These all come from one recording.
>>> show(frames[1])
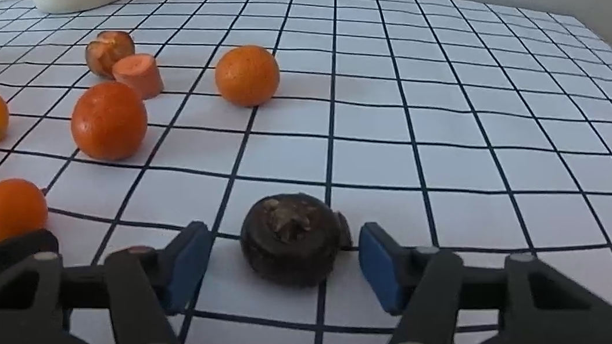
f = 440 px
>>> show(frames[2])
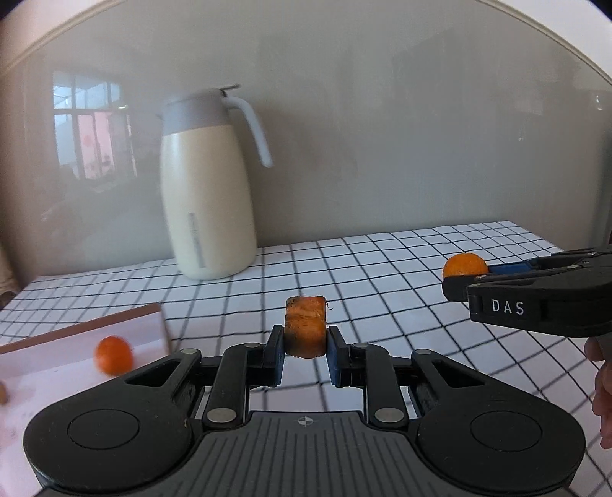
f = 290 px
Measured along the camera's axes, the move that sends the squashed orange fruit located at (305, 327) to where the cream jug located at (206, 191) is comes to 13.1cm left, 12.7cm up and 21.3cm forward.
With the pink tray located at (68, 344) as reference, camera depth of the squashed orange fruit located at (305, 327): closer.
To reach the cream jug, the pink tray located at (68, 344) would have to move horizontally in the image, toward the right.
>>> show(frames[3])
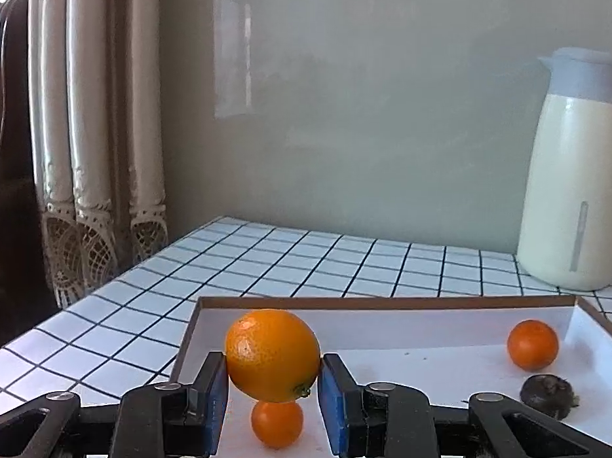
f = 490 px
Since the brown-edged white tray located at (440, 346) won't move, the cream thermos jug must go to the left in the image to meet it.
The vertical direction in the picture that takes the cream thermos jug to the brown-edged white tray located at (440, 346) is down.
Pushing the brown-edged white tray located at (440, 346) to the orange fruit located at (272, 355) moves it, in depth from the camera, closer
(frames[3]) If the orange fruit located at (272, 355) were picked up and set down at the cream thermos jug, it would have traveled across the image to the right.
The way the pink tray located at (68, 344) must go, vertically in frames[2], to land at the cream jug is up.
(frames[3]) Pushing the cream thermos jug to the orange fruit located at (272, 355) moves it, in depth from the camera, closer
